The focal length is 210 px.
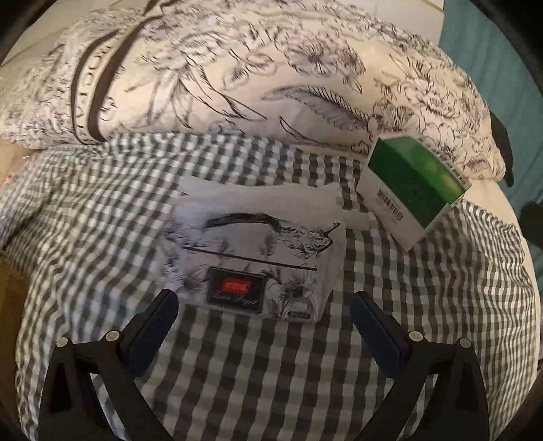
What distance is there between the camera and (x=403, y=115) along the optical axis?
0.208 meters

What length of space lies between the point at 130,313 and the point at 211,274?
0.076 metres

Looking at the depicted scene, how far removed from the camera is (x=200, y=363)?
115 mm

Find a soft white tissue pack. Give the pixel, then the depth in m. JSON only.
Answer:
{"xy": [252, 261], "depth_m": 0.133}

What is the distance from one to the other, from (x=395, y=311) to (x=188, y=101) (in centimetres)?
30.5

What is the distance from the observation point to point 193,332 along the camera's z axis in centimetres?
12.6

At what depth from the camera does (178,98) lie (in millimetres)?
203

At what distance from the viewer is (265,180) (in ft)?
0.682

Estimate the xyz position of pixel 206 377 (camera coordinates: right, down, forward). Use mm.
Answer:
(-38, 95, 109)

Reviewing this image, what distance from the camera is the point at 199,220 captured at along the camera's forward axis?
0.395 ft

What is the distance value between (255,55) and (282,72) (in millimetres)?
44

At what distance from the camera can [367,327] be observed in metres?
0.081

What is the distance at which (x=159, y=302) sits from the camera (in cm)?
8.6

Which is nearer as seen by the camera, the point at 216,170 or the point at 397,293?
the point at 397,293

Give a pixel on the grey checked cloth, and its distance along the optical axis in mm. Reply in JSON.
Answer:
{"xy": [271, 372], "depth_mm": 114}

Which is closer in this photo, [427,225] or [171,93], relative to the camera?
[427,225]

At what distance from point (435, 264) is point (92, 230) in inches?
14.10

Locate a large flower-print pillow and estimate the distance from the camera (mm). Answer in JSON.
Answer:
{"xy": [238, 75], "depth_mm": 195}

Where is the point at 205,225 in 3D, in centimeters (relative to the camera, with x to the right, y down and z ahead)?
(-3.5, -0.4, 12.4)

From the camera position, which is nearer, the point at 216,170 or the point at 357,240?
the point at 357,240
